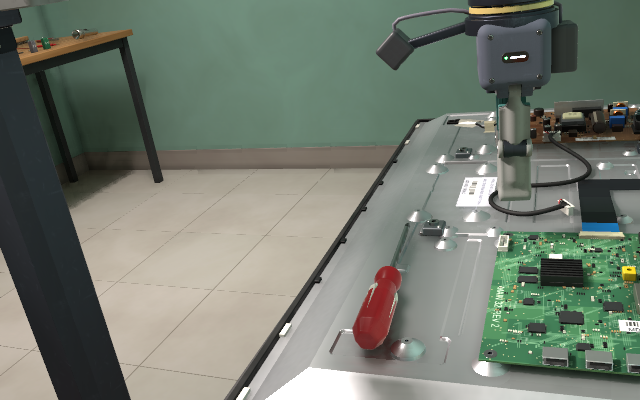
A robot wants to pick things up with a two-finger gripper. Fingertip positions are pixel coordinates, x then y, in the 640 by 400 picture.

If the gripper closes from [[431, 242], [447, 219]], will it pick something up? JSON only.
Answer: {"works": true}

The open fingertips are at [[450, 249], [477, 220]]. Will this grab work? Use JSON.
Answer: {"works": false, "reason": "misses"}

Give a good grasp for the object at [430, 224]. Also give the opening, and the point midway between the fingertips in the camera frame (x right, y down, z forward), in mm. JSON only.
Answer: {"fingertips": [[423, 245], [451, 217]], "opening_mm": 64, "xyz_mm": [114, 30, 592]}

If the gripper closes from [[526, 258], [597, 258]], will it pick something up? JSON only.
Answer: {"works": false, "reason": "misses"}

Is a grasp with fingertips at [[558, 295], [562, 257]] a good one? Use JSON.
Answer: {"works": true}

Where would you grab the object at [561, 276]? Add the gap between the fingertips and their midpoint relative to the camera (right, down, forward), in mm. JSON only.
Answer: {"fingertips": [[525, 273], [599, 276]], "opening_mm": 53, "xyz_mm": [186, 58, 472]}

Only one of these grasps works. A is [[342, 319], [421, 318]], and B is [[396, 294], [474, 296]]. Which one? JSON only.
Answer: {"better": "A", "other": "finger_hits_object"}

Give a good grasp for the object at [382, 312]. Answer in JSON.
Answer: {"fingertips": [[355, 312], [410, 316]]}

